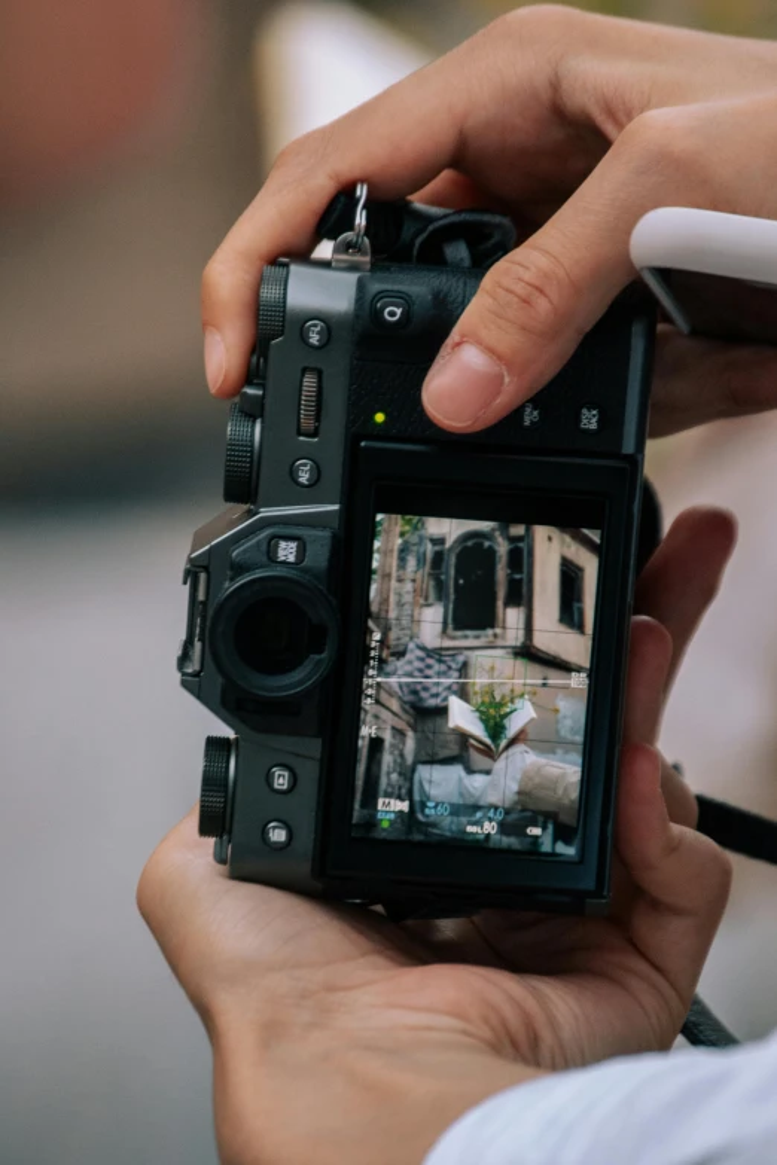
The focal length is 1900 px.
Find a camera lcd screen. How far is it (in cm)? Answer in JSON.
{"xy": [477, 682], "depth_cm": 34.0}
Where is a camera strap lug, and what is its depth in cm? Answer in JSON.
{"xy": [355, 238], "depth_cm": 35.5}
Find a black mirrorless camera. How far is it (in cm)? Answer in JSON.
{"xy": [417, 589], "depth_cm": 33.9}
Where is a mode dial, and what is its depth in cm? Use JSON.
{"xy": [215, 787], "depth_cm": 34.6}
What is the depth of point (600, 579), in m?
0.341
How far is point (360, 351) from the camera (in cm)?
34.3
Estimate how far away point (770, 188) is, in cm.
34.6
